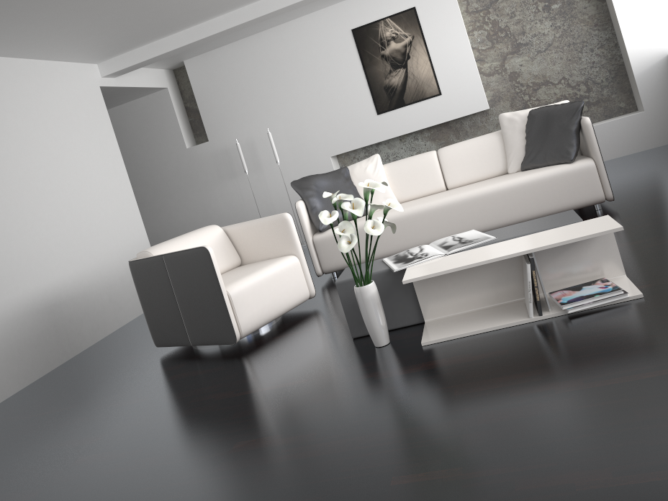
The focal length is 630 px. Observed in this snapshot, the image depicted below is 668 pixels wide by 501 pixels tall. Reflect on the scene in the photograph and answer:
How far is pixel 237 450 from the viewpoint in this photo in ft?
8.31

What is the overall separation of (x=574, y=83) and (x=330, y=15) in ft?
9.11

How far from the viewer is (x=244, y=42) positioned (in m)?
7.17

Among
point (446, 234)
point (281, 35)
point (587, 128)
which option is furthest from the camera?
point (281, 35)

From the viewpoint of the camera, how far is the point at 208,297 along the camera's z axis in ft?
12.6

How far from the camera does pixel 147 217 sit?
26.3ft

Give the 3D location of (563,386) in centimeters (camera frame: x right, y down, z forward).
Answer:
(77, 45, 222)

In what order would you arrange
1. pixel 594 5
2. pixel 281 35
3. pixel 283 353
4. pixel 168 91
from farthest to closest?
1. pixel 168 91
2. pixel 281 35
3. pixel 594 5
4. pixel 283 353

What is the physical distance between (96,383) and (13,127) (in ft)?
7.48

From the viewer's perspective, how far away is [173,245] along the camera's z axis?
432 cm

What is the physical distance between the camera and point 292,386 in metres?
3.01

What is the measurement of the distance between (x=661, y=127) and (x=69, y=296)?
5817mm

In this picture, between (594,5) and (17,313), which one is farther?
(594,5)

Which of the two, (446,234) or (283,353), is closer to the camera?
(283,353)

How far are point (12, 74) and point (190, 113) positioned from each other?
2.89 metres

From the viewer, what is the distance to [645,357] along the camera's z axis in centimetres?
224

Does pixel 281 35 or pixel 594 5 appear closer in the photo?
pixel 594 5

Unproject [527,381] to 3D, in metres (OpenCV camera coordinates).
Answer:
(0.68, 0.46, 2.34)

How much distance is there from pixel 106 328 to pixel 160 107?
124 inches

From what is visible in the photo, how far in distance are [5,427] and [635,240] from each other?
3.74 meters

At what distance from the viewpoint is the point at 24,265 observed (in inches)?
191

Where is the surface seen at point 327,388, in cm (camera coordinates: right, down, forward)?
(-3, 59, 286)

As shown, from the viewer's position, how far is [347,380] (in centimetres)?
288
